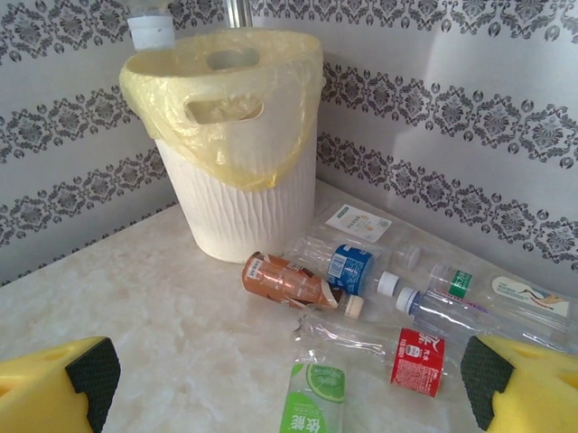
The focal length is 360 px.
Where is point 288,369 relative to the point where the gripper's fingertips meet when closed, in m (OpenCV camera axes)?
(-0.001, 0.143, 0.330)

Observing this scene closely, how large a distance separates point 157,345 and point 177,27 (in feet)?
1.834

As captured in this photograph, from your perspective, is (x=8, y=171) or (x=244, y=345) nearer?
(x=244, y=345)

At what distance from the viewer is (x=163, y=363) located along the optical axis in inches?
17.37

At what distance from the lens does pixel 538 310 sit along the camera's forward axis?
397mm

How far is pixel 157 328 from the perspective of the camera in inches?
19.07

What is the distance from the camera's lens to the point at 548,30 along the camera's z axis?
377 millimetres

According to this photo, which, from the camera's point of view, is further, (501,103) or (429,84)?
(429,84)

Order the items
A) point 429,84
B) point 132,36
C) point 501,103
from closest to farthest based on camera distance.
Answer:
1. point 501,103
2. point 429,84
3. point 132,36

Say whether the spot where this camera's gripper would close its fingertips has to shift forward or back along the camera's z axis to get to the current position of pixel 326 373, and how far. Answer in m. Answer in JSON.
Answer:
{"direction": "forward", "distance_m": 0.263}

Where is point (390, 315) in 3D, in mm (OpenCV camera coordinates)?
(136, 127, 475)

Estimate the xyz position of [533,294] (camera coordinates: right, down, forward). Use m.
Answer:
(0.285, 0.087, 0.410)

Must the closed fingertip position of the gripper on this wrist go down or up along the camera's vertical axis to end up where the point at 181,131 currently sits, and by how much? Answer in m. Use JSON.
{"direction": "up", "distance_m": 0.140}

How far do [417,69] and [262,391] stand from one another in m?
0.474

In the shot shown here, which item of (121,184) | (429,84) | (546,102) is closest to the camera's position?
(546,102)

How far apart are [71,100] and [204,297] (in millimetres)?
397

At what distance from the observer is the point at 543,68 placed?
395 mm

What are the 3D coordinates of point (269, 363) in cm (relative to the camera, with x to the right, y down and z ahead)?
(-2.4, 17.5, 43.1)

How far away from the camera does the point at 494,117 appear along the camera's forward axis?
1.498 feet

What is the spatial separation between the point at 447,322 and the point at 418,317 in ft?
0.109

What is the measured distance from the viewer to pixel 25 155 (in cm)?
57.3

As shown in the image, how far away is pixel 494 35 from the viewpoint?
415 mm

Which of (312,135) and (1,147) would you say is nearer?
(312,135)

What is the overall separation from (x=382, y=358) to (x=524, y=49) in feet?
1.292

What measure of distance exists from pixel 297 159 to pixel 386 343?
0.261 meters

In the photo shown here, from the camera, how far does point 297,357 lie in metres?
0.434

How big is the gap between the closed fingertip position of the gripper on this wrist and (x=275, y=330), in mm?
393
